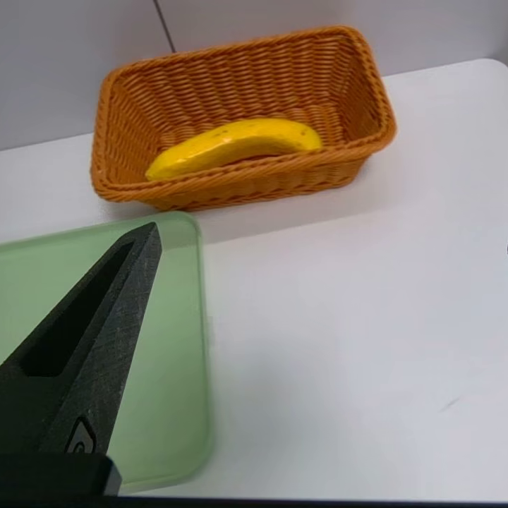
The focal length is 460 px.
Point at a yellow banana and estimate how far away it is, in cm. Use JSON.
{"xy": [234, 145], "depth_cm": 49.4}
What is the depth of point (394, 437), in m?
0.370
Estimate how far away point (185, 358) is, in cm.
42.2
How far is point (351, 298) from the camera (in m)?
0.438
